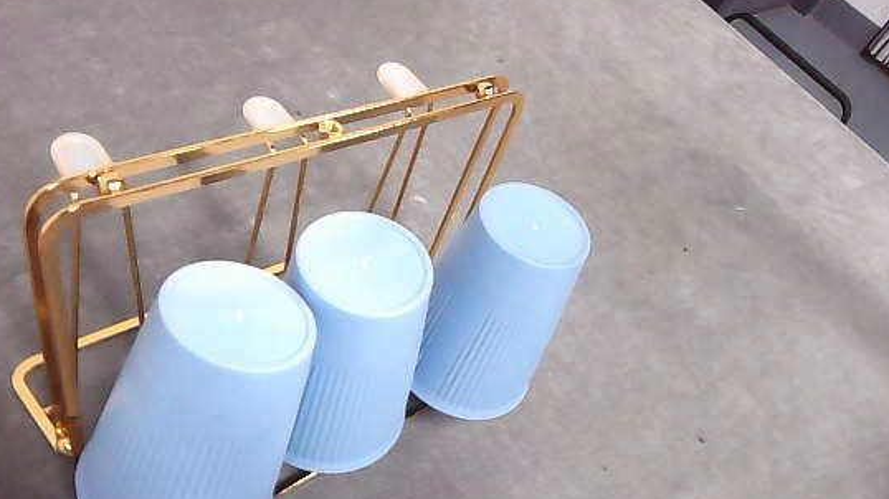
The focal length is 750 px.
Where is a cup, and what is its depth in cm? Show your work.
Position in the image: (182, 456)
Endpoints: (119, 374), (284, 451)
Size in pixels = sqrt((284 - 119)^2 + (451 - 374)^2) = 182 px
True size: about 6.7 cm
Distance from the camera = focal length * true size / size in pixels = 750 * 6.7 / 182 = 27.6 cm
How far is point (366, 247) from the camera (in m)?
0.303
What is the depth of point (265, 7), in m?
0.620
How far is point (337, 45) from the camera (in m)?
0.625
